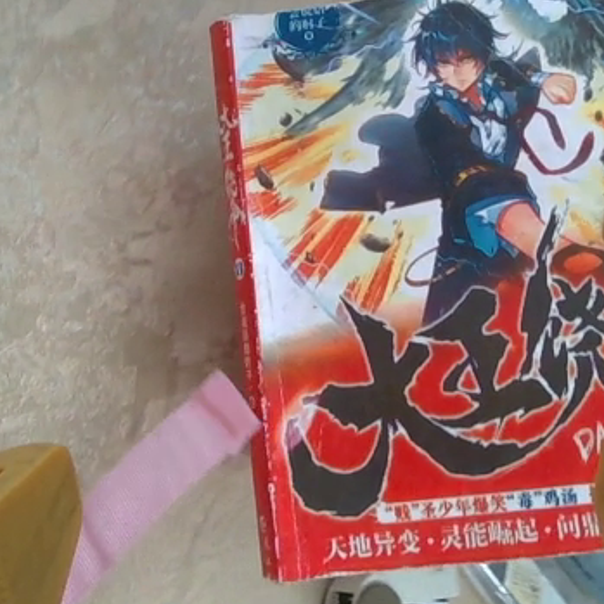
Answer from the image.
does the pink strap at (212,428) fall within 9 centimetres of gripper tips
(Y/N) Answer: N
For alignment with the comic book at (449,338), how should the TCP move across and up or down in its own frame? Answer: right: 40 millimetres, then down: 65 millimetres
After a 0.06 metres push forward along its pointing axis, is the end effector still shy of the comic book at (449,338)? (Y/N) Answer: Y
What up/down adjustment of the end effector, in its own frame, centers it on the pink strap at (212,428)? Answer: down: 92 millimetres
